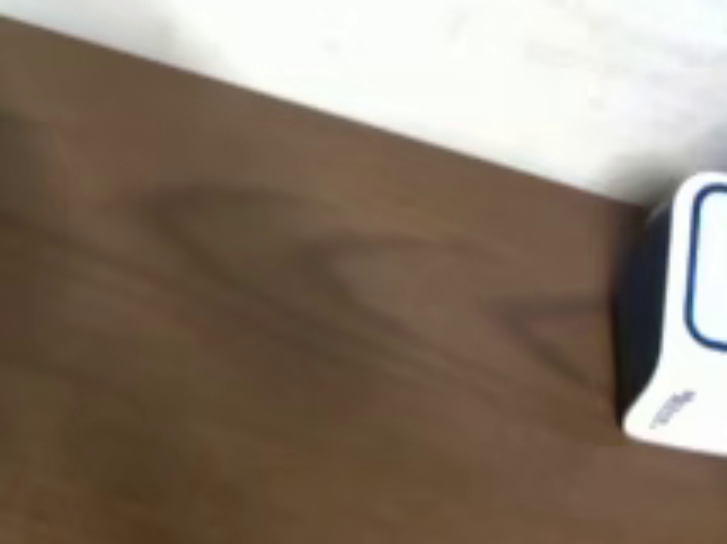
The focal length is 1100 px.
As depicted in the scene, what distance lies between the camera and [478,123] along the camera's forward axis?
25.17 inches

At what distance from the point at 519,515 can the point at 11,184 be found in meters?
0.306

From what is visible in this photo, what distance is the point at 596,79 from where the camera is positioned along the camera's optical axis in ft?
1.977

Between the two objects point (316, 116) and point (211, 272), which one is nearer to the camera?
point (211, 272)

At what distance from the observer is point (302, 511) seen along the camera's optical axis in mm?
504

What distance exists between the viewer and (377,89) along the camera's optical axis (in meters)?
0.629

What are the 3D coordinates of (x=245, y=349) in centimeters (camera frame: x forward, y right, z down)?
(54.3, -6.0, 3.9)

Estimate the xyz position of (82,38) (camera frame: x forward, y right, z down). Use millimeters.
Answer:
(625, -161, -132)

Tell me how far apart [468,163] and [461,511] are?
217 millimetres

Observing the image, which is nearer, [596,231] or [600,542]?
[600,542]

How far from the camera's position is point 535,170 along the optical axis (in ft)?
2.174

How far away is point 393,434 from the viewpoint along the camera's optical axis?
54.1 cm

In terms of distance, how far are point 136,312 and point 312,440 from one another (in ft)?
0.353

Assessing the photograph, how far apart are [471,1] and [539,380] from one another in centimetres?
19.7

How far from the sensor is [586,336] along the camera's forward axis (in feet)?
1.991

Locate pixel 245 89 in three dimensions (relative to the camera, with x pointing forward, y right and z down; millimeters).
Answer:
(637, -70, -104)

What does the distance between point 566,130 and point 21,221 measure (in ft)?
0.994

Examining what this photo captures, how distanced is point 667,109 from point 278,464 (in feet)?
0.936

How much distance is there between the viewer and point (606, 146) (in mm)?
640

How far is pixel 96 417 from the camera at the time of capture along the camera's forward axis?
50.1cm
